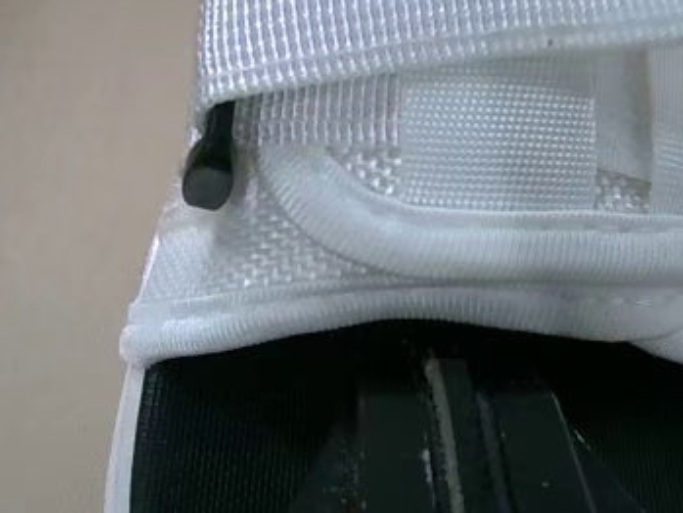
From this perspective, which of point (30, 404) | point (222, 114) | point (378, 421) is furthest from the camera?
point (30, 404)

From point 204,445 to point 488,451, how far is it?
39 mm

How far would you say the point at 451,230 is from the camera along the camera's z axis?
8.5cm

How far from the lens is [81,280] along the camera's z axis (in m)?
0.13

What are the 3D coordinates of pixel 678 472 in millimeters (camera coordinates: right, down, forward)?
(45, 29, 98)

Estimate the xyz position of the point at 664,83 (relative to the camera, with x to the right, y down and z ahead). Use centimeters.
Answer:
(4.0, -2.1, 9.3)

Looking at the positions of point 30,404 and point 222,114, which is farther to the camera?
point 30,404

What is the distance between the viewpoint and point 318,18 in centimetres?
8.4

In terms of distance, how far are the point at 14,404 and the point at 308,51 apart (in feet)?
0.25

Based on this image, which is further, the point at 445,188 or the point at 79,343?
the point at 79,343

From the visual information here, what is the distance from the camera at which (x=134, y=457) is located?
9.2cm

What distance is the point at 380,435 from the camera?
0.07 metres

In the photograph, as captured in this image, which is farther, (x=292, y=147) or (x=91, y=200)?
(x=91, y=200)

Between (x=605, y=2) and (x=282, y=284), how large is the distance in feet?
0.15

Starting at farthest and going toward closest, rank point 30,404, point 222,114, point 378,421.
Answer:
1. point 30,404
2. point 222,114
3. point 378,421

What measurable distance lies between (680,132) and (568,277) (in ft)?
0.08

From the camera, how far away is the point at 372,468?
2.53 inches

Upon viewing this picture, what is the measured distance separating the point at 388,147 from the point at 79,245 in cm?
7.2

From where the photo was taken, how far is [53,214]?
0.459 feet

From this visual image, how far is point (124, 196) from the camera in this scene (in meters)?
0.14

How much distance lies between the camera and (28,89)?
15.2cm

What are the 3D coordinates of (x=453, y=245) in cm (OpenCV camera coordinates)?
(1.3, -0.1, 8.5)
